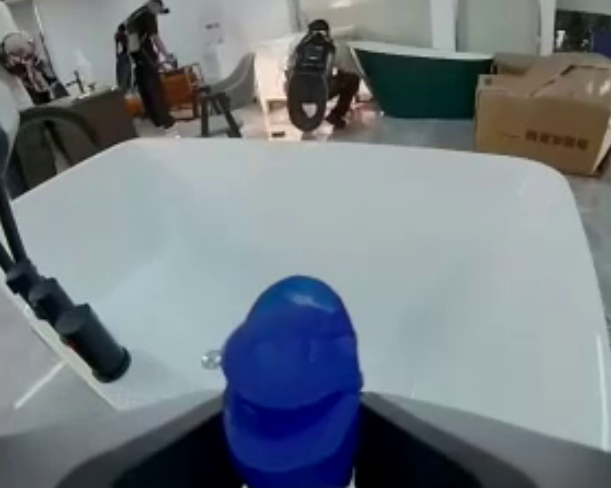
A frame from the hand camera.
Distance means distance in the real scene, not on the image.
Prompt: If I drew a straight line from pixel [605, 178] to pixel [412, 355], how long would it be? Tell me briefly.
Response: Going straight from pixel [605, 178] to pixel [412, 355] covers 193.6 cm.

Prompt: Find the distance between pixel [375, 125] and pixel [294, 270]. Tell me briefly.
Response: As the crow flies, pixel [375, 125] to pixel [294, 270] is 228.9 cm.

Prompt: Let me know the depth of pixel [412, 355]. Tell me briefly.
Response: Looking through the camera, pixel [412, 355] is about 79.8 cm away.

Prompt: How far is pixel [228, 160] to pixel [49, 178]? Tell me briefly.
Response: Straight-line distance, pixel [228, 160] to pixel [49, 178]: 138.8 cm.

